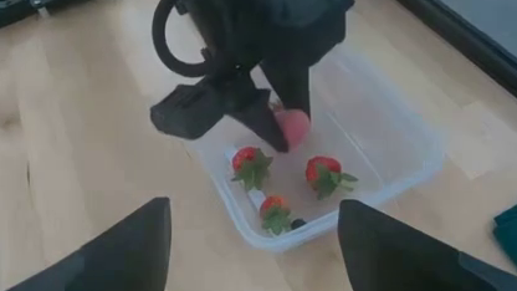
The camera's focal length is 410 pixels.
**What's the depth of the red strawberry near (327, 178) in this frame?**
Close to 34.1 cm.

**How far is the red strawberry near (327, 178) displaced sideways from the gripper fingers?**
Probably 7.9 cm to the right.

